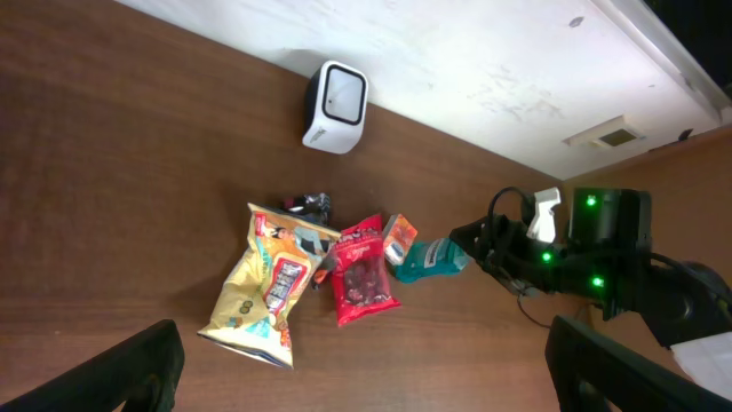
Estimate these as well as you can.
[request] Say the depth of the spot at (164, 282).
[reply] 43 cm
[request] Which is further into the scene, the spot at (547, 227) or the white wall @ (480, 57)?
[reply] The white wall @ (480, 57)
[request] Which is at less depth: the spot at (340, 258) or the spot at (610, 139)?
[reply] The spot at (340, 258)
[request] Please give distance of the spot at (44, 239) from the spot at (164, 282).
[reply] 12 cm
